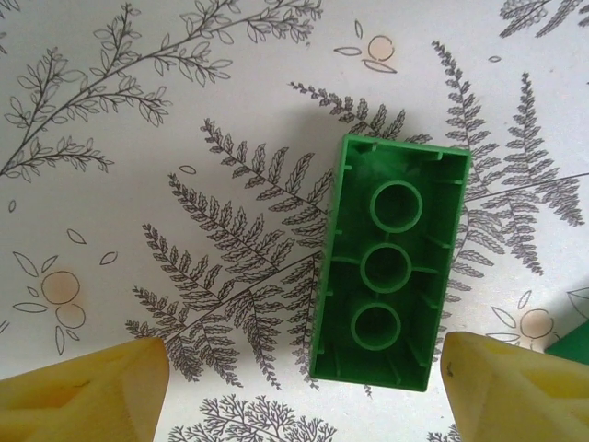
With fingertips that can travel 0.088 meters in a straight line, would the gripper manage to reach the green studded plastic brick near <399, 191>?
yes

relative to the green studded plastic brick near <399, 191>, is the green lego near <571, 347> left or right in the picture?
right

can you tell me if the green lego near <571, 347> is down or up from the green studded plastic brick near <399, 191> in the picture?
down

